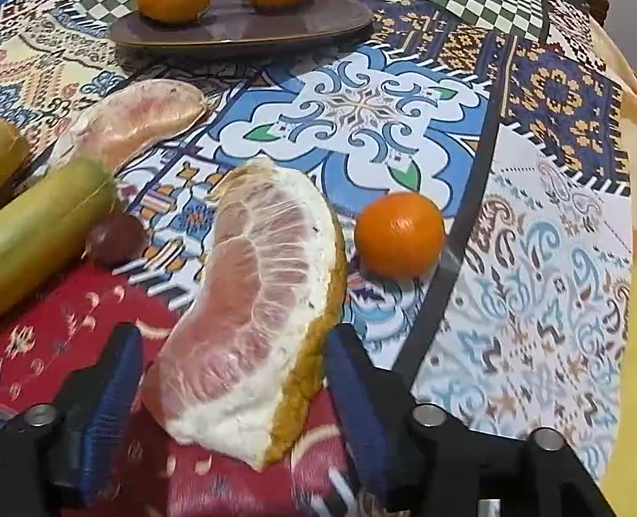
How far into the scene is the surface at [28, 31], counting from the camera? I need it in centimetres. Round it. 26 centimetres.
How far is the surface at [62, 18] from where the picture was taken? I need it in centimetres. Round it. 28 centimetres.
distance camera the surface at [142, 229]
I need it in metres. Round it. 0.16 metres.
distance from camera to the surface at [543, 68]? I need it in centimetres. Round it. 26 centimetres.
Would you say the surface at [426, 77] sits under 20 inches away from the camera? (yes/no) Yes.
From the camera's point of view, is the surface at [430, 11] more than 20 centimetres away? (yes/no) Yes.
